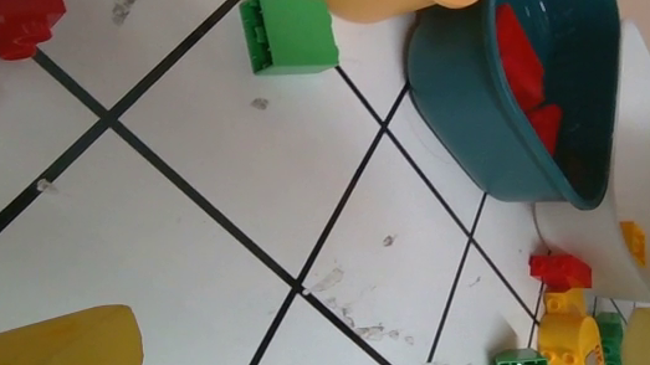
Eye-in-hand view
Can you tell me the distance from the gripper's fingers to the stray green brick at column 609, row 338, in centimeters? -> Something like 36.8cm.
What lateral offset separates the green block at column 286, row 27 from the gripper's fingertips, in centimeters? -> About 4.0cm to the left, I think.
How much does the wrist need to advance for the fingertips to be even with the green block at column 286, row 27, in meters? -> I'd say 0.142m.
